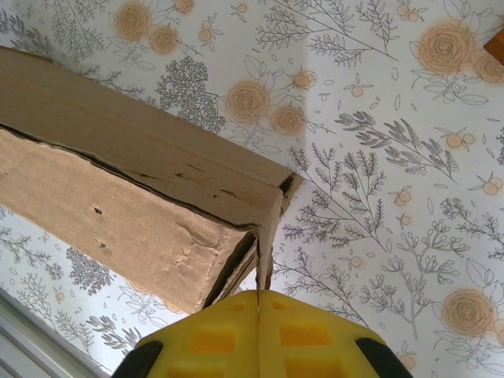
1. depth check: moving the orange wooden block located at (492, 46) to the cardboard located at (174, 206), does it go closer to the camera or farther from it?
Closer.
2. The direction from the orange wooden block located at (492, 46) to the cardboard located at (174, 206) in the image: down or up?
Down.
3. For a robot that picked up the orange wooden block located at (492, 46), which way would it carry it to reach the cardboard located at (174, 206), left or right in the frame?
Left.
